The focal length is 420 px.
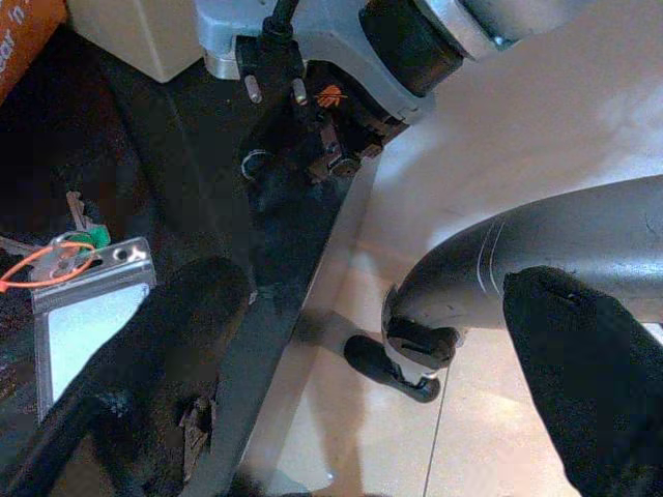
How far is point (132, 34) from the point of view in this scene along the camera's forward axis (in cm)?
26.3

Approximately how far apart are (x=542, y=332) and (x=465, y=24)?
0.114m

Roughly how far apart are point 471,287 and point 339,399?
532 mm

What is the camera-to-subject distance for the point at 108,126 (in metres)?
0.266

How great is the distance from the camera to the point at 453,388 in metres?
0.828

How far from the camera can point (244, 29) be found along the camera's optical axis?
140 millimetres

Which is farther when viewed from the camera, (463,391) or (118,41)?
(463,391)

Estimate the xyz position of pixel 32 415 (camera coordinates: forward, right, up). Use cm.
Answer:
(19.3, -13.8, -7.7)

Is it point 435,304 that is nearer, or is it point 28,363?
point 28,363

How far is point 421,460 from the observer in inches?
30.40

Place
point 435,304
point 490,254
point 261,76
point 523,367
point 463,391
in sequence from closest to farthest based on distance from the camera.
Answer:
point 523,367
point 261,76
point 490,254
point 435,304
point 463,391

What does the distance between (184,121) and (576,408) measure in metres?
0.264

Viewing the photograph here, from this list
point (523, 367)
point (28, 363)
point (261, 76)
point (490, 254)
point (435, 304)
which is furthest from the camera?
point (435, 304)

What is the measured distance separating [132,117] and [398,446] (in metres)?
0.725

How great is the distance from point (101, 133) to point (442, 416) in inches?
29.93

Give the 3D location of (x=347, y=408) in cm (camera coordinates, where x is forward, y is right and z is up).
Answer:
(79.6, 2.6, -30.5)

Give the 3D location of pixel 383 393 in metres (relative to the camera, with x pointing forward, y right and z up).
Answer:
(0.814, 0.096, -0.284)

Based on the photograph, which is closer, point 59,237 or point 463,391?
point 59,237

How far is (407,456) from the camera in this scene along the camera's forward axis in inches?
30.41

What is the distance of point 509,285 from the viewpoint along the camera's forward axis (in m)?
0.101

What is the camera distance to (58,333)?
20.7 cm

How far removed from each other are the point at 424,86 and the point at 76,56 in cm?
24.9

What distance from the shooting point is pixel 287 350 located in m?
0.232
